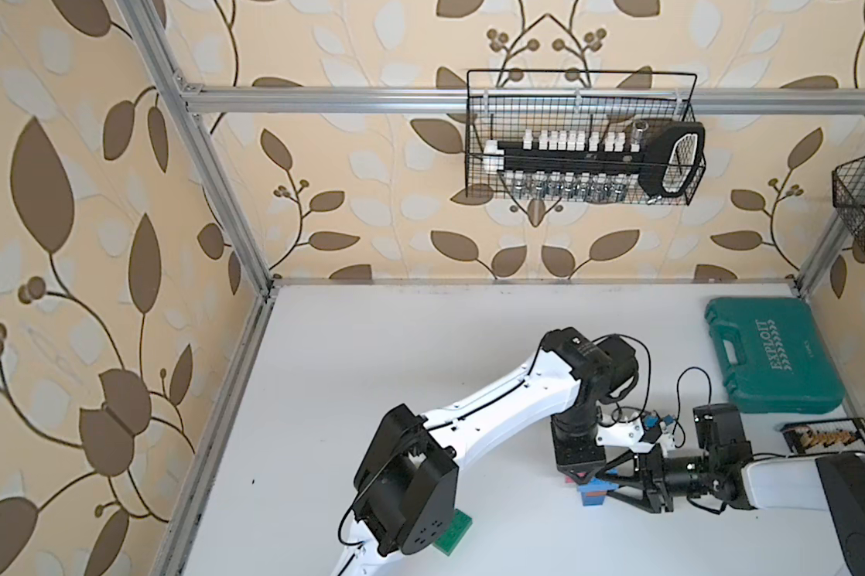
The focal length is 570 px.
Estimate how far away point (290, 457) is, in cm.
98.8
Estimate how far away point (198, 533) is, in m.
0.913
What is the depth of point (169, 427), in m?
0.950
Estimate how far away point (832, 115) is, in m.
0.963
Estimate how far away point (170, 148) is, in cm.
94.7
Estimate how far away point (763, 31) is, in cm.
86.5
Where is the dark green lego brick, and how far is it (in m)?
(459, 524), 0.882 m
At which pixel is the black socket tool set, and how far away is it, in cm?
(651, 159), 84.8 cm
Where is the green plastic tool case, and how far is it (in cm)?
(774, 356), 103.6 cm
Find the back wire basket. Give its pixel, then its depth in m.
(501, 105), 0.926 m
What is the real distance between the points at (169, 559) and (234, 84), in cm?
77.7
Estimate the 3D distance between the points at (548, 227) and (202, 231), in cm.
65.6
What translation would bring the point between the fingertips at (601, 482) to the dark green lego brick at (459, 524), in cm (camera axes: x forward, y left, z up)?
-0.1, 22.1, -6.4
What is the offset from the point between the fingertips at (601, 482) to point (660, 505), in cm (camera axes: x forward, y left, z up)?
-4.2, -7.9, -2.3
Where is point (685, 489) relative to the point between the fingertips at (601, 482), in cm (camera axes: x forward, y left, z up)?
-6.7, -10.8, 0.8
